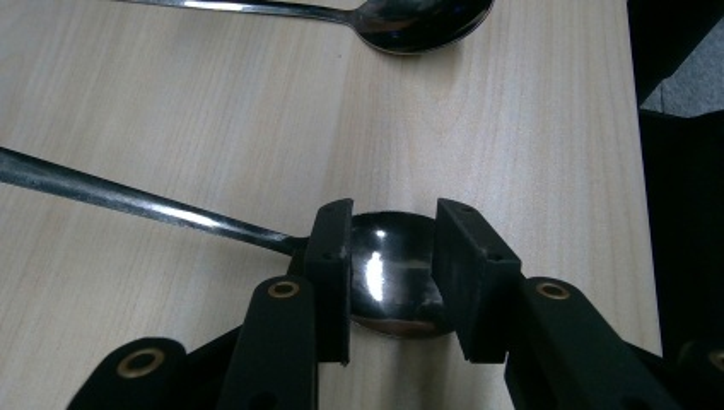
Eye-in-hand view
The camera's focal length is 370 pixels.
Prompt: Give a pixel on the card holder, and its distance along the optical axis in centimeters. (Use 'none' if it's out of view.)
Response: none

